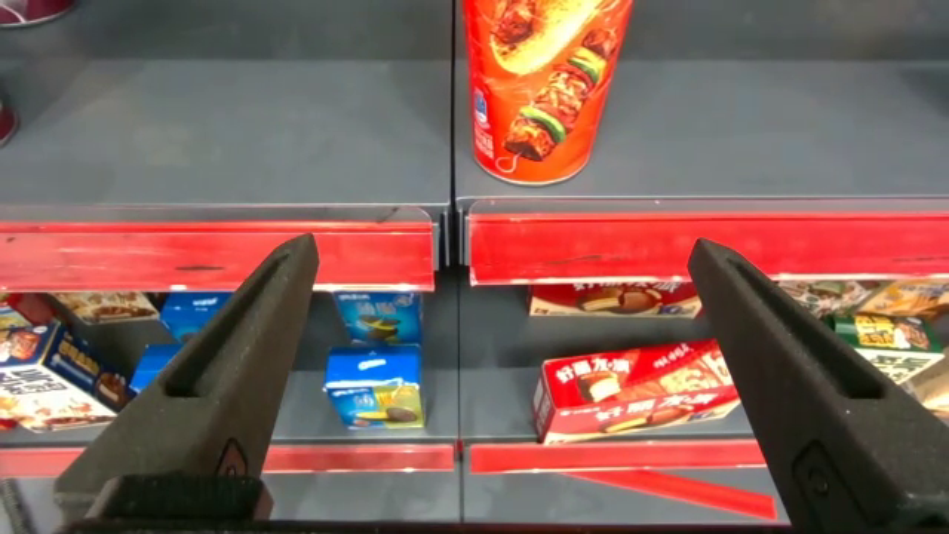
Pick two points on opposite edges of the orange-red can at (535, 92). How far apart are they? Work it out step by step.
Actual size ~ 6.4 cm
Edge pixels: (472, 92), (607, 92)
Apparent size = 607 - 472 = 135 px
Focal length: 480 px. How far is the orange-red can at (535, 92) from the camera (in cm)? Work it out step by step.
Depth = focal length * actual size / apparent size = 480 * 6.4 / 135 = 22.8 cm
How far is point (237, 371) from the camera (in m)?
0.081
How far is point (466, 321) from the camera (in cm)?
64.3
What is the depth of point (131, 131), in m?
0.303
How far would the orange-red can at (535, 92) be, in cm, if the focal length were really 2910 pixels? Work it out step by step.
Depth = focal length * actual size / apparent size = 2910 * 6.4 / 135 = 138.0 cm
